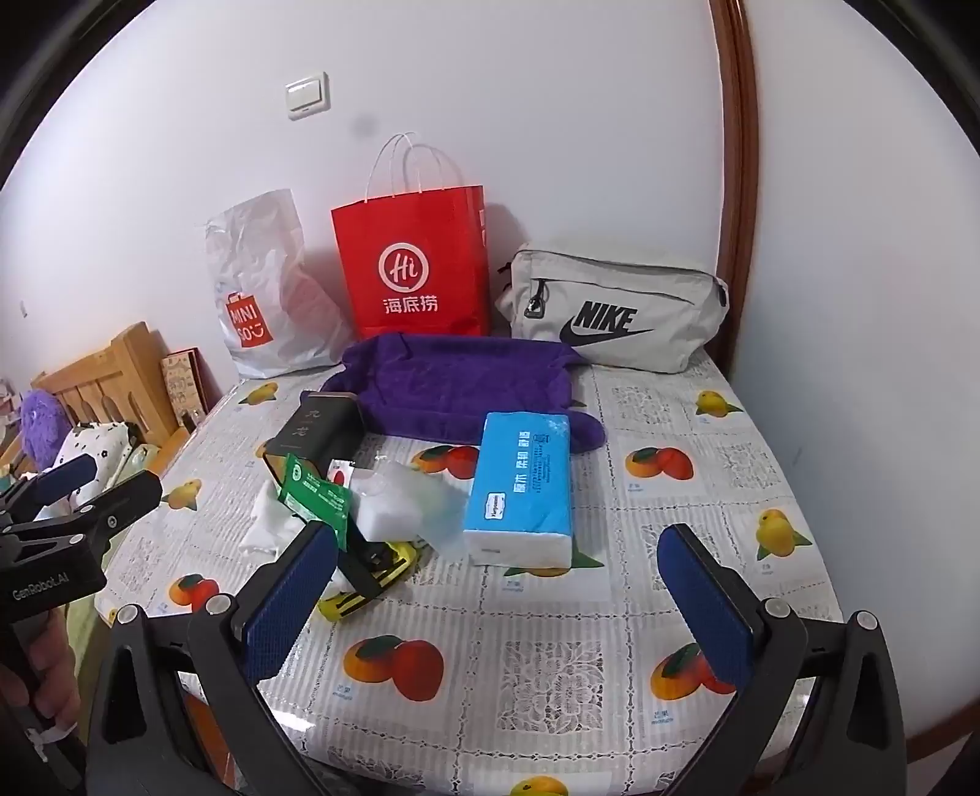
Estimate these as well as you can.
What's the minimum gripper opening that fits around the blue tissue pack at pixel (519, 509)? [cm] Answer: 8.5 cm wide.
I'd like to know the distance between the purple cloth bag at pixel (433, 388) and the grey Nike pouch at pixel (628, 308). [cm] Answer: approx 31.6 cm
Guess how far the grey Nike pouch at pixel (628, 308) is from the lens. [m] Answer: Its depth is about 0.531 m.
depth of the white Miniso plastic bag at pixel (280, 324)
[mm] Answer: The depth is 534 mm.
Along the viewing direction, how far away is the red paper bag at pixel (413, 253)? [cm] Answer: 54.0 cm or so.
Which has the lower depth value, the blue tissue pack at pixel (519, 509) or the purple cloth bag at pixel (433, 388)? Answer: It's the blue tissue pack.
